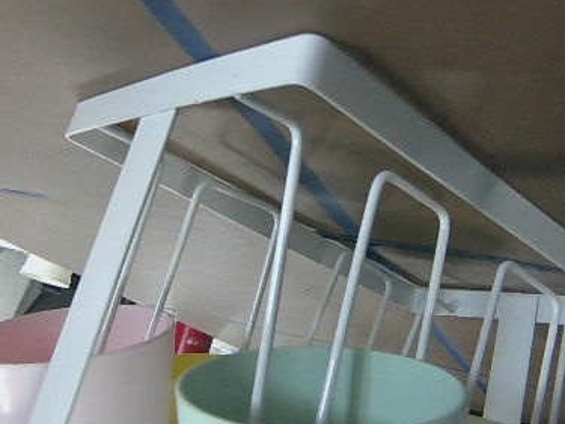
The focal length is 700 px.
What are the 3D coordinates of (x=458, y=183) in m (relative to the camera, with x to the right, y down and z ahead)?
(0.054, -0.009, 0.213)

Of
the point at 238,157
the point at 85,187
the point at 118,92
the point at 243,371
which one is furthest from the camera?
the point at 85,187

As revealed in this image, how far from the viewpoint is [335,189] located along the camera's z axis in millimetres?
282

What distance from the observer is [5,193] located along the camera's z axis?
456 millimetres

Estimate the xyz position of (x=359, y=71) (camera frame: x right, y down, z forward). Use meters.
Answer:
(0.020, -0.037, 0.182)

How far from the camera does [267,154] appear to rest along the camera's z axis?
265 mm

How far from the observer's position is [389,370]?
0.215m

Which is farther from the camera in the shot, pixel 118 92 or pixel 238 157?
pixel 238 157

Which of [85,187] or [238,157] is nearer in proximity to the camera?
[238,157]

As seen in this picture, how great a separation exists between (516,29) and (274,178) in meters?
0.150

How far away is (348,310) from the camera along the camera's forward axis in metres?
0.216

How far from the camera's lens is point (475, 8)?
0.489 feet

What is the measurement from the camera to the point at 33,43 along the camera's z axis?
0.225 meters

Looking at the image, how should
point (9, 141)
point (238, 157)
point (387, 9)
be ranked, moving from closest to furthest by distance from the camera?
point (387, 9), point (238, 157), point (9, 141)

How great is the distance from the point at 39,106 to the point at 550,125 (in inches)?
7.68

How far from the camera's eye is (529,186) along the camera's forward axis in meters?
0.230

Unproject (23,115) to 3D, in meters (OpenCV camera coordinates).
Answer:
(-0.110, -0.041, 0.298)

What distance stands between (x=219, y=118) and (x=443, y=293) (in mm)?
204

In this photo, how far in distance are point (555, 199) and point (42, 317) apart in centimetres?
20.7

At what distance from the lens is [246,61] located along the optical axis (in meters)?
0.189

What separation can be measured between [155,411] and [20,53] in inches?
5.16

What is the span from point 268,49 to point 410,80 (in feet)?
0.127
